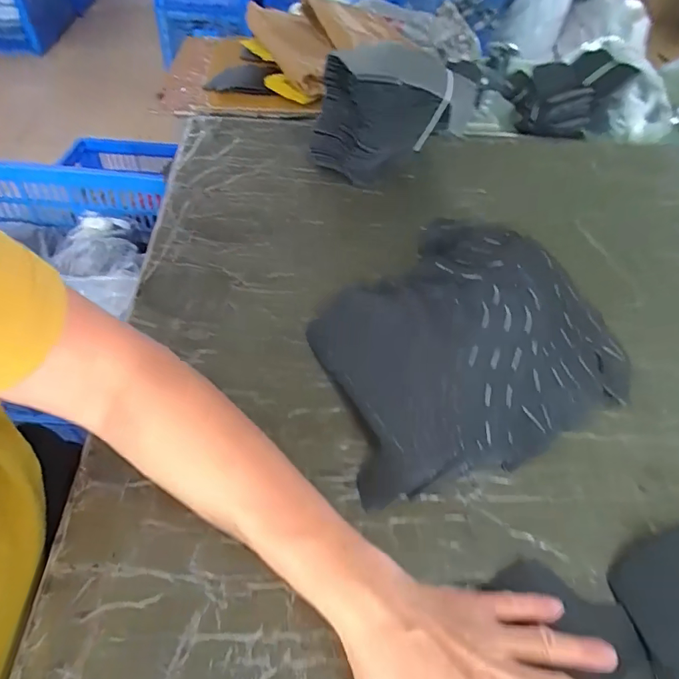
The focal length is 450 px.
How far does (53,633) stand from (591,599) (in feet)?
1.158

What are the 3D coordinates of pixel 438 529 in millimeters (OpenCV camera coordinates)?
(74, 142, 341)

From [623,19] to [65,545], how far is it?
2.812m

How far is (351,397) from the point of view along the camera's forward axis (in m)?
0.396

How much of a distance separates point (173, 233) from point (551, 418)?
0.429m

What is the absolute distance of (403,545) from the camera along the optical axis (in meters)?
0.333

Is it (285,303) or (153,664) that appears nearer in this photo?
(153,664)

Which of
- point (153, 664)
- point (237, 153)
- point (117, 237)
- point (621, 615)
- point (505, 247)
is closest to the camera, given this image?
point (153, 664)

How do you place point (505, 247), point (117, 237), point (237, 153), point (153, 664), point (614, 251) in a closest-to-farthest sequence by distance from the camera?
point (153, 664) → point (505, 247) → point (614, 251) → point (237, 153) → point (117, 237)

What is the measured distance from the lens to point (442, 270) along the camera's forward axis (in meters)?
0.440

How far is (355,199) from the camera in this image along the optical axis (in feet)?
1.886

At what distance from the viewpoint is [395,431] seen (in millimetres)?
364

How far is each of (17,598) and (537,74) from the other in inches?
38.53

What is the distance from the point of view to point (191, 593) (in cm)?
29.9

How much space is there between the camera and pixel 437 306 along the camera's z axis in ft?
1.347

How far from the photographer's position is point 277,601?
0.986 feet

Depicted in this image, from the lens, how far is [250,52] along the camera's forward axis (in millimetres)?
850

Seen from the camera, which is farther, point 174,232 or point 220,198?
point 220,198

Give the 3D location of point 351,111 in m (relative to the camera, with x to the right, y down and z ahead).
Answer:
(0.014, -0.277, 0.552)

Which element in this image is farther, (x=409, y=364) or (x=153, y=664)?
(x=409, y=364)

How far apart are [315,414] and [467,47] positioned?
702 mm

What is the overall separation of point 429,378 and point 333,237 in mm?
232

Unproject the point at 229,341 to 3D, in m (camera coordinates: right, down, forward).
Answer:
(-0.103, 0.002, 0.427)
